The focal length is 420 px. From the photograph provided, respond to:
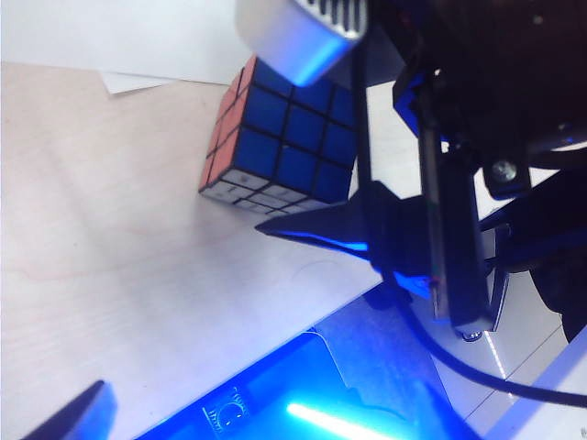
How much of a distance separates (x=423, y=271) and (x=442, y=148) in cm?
4.5

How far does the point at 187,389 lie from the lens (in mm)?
204

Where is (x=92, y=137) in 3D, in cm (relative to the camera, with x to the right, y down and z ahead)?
(-9.9, -4.0, 19.8)

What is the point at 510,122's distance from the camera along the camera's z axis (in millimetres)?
127

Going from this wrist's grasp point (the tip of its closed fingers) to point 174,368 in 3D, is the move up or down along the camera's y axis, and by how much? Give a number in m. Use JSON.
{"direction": "down", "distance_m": 0.033}

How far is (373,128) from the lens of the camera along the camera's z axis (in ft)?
0.90

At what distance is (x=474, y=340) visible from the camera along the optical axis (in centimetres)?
124.2

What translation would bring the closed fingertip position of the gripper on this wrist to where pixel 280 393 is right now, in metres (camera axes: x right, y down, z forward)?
(-0.034, 0.313, 0.753)

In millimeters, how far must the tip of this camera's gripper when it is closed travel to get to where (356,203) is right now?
78

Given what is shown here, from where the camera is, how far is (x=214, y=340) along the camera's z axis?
8.36 inches

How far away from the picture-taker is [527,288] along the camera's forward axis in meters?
1.38

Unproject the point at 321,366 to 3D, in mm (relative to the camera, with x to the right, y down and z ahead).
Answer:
(44, 315, 906)

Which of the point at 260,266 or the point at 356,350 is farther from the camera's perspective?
the point at 356,350

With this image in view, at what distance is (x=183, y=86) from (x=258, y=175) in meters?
0.08

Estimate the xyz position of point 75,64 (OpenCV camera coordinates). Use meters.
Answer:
(-0.107, -0.074, 0.198)

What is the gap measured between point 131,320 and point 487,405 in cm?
133.6

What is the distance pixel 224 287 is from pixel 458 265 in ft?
0.42

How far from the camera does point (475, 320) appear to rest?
12.1cm

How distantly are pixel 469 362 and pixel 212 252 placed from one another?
121.6cm

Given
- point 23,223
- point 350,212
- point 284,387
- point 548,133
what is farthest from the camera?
point 284,387

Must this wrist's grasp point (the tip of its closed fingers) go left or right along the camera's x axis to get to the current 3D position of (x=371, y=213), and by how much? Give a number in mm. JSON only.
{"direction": "right", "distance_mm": 31}

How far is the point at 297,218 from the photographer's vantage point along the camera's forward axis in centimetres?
17.9

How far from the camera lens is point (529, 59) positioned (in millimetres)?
117

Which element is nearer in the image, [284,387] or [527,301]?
[284,387]

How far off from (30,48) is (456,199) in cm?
19.6

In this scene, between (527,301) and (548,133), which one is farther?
(527,301)

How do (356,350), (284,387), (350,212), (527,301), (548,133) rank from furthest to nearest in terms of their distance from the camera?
(527,301)
(356,350)
(284,387)
(350,212)
(548,133)
